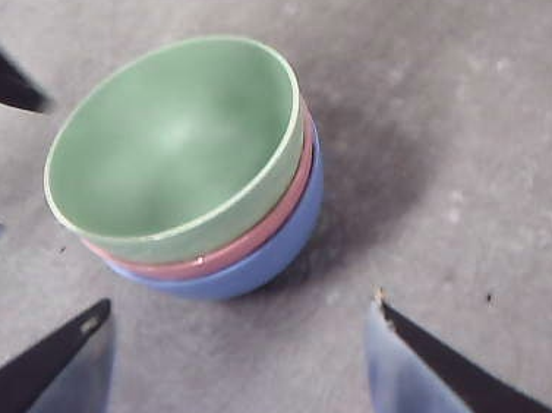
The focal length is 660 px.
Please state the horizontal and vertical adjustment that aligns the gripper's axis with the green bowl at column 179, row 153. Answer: left by 4 centimeters, down by 7 centimeters
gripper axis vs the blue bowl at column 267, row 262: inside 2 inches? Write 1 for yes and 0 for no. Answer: 0
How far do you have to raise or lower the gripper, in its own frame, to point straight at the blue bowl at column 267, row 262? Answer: down by 10 centimeters
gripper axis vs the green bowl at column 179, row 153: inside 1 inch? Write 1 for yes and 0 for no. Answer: 0
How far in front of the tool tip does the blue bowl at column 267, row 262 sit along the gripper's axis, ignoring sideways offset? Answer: about 21 centimeters
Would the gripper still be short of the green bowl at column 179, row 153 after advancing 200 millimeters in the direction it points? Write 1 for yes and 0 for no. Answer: 1
